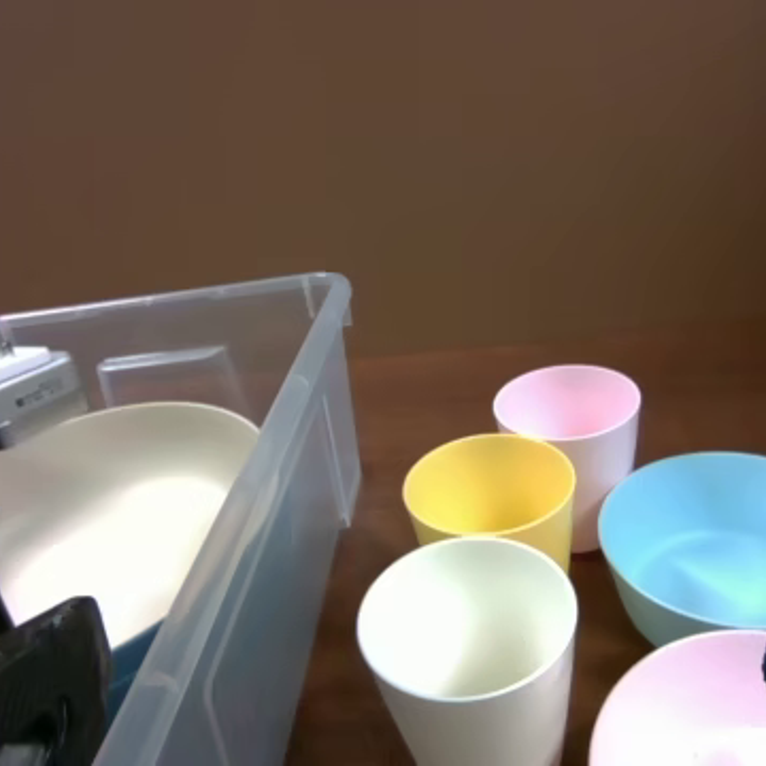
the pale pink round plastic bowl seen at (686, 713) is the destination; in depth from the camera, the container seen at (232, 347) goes closer
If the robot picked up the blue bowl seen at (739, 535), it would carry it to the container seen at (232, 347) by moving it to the left in the frame.
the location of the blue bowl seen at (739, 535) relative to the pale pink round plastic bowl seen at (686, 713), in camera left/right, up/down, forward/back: 62 mm right, 44 mm up and 104 mm forward
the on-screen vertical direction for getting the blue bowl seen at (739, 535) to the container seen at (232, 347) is up
